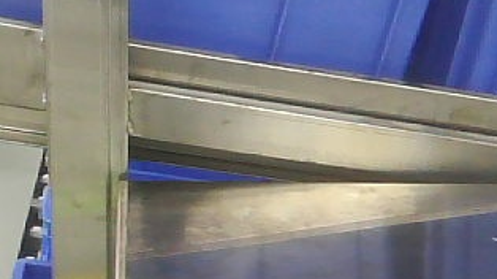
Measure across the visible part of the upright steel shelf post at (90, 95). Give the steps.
Real size ~ 6.4 cm
Edge pixels: (48, 96), (128, 95)
Size in the image = sqrt((128 - 48)**2 + (96 - 95)**2) = 80 px
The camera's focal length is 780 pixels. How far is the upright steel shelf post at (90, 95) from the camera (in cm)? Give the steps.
Distance = focal length * real size / size in the image = 780 * 6.4 / 80 = 62.4 cm
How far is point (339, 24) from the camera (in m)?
0.704
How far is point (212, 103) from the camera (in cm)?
62.7
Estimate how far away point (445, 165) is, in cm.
66.2
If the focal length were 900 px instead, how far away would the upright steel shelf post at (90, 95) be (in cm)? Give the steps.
Distance = focal length * real size / size in the image = 900 * 6.4 / 80 = 72.0 cm
